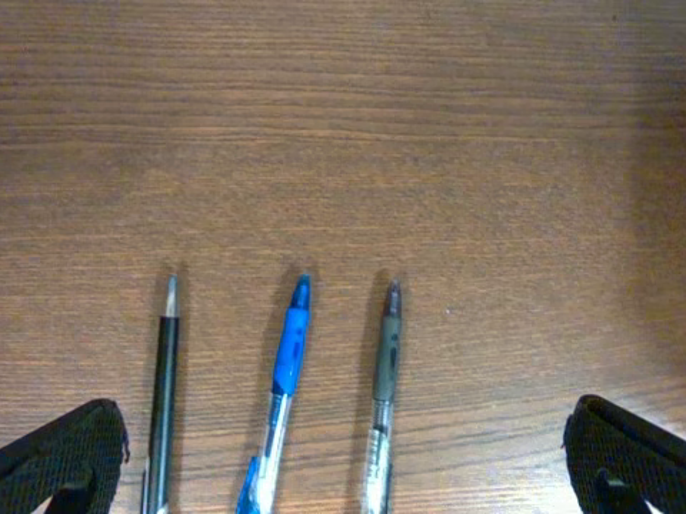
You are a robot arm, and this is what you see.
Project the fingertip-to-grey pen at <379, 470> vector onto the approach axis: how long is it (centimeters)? 8.3 centimeters
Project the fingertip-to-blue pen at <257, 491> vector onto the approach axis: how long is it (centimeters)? 7.5 centimeters
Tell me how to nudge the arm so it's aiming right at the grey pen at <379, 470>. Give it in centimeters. Right by 1.5 centimeters and down by 11.6 centimeters
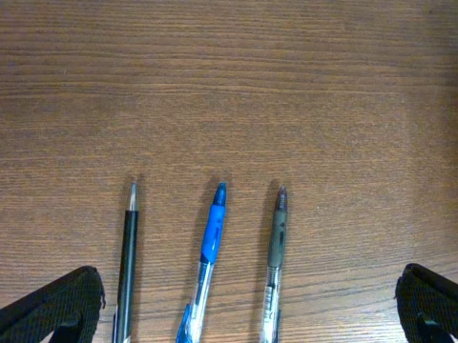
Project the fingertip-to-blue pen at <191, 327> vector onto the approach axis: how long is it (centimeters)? 7.5 centimeters
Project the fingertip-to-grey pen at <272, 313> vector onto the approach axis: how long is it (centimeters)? 8.3 centimeters
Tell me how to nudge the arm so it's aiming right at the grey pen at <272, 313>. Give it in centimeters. Right by 1.5 centimeters and down by 11.6 centimeters
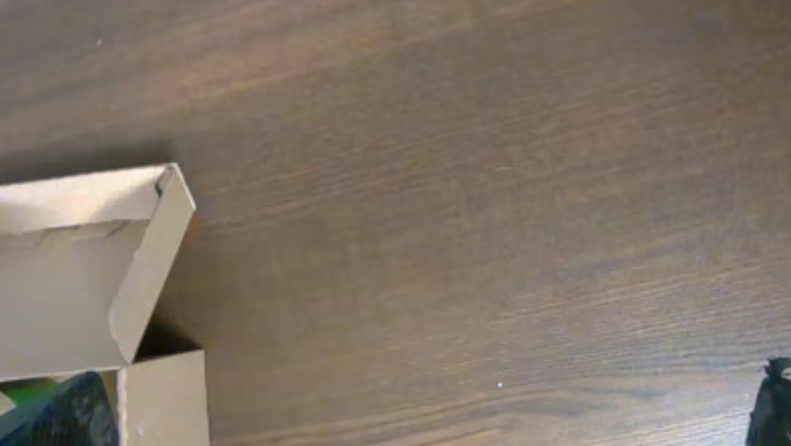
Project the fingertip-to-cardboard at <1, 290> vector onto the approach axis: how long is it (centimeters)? 28.2 centimeters
